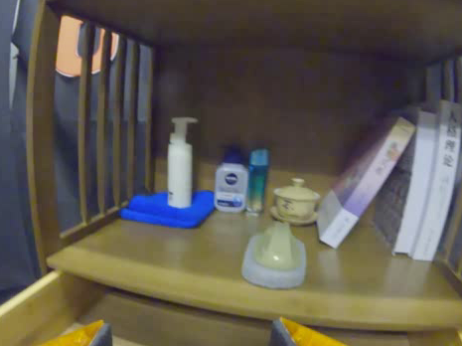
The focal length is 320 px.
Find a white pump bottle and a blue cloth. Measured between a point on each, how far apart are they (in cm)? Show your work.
White pump bottle: at (178, 147), depth ≈ 57.4 cm
Blue cloth: at (147, 209), depth ≈ 55.1 cm
Offset in the image plane ≈ 13.7 cm
Depth offset = 57.4 − 55.1 = 2.3 cm
Total distance = √(offset in the image plane² + depth offset²) = √(13.7² + 2.3²) = 13.9 cm
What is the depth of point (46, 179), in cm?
36.3
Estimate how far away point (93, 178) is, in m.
0.50
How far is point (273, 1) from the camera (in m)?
0.30
